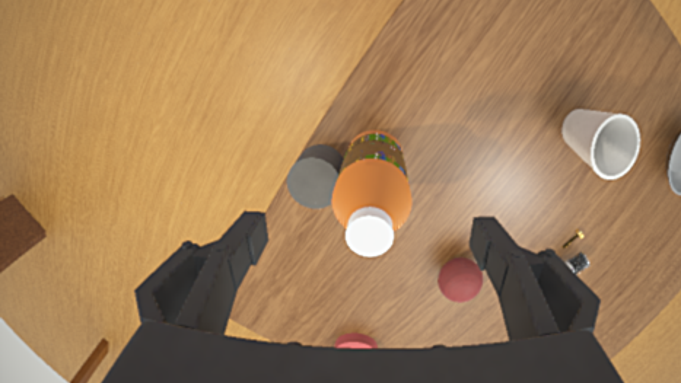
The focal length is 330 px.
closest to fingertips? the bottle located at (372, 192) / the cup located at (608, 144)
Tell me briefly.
The bottle.
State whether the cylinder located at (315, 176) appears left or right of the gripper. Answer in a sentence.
That's left.
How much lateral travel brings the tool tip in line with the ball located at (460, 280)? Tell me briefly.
Something like 10.2 centimetres right.
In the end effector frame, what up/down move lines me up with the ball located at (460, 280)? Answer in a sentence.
The ball located at (460, 280) is 16.0 centimetres down.
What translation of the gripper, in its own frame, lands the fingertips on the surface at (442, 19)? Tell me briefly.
Should be 7.2 centimetres right, 11.9 centimetres up and 20.6 centimetres forward.
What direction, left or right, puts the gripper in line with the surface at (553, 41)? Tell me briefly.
Right, no doubt.
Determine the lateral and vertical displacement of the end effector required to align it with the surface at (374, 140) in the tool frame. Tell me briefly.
Just 0.3 centimetres right and 0.1 centimetres up.
